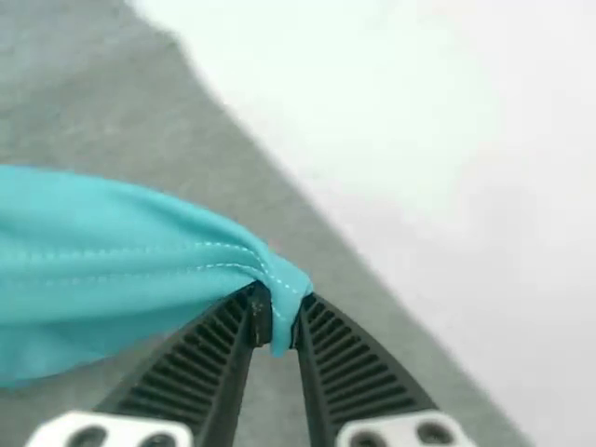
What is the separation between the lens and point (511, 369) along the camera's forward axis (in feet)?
1.318

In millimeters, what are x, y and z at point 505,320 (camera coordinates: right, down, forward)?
(188, 92, 401)

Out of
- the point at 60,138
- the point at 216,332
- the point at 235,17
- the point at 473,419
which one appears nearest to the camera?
the point at 216,332

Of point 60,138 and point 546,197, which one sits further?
point 546,197

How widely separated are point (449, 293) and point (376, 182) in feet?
0.422

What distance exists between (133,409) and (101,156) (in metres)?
0.304

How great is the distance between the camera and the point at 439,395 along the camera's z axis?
38.4 centimetres

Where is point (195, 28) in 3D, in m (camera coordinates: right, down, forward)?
(-0.115, -0.201, 0.432)

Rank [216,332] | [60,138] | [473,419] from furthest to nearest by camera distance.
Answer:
[473,419]
[60,138]
[216,332]

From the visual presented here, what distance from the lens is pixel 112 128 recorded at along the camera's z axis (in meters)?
0.354

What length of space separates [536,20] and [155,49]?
37.0 centimetres

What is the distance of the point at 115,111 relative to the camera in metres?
0.362

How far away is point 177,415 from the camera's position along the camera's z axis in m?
0.081

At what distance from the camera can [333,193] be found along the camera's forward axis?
42.4cm

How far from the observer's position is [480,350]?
408mm

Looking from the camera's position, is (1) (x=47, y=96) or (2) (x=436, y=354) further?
(2) (x=436, y=354)

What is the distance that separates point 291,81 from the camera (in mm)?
429

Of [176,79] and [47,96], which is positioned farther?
[176,79]

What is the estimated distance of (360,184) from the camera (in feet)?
1.367

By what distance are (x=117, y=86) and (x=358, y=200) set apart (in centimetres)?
24.4

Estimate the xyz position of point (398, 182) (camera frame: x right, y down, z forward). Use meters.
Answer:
(0.092, -0.042, 0.422)

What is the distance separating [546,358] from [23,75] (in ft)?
1.695
